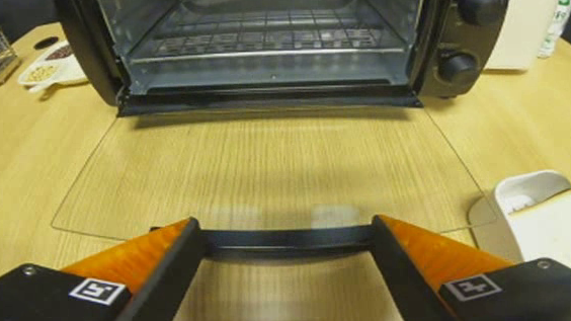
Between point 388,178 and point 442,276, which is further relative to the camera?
point 388,178

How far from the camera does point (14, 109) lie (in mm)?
354

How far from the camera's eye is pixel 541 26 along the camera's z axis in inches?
10.83

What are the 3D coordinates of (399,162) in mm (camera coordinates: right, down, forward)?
(96, 4, 270)

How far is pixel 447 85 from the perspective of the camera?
0.894 ft

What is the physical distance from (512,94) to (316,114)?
9.76 inches

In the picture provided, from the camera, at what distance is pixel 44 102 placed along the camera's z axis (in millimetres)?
360

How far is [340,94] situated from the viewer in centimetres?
29.4

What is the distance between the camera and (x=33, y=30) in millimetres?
623

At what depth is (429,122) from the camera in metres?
0.302

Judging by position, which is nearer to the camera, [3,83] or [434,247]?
[434,247]

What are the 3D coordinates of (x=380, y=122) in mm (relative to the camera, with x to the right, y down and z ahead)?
(90, -40, 305)

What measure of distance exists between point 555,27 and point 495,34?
26.1 cm

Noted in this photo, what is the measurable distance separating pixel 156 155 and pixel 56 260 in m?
0.146

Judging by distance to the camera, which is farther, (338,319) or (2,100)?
(2,100)

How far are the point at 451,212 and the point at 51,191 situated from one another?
1.152 feet

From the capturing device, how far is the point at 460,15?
0.679 ft
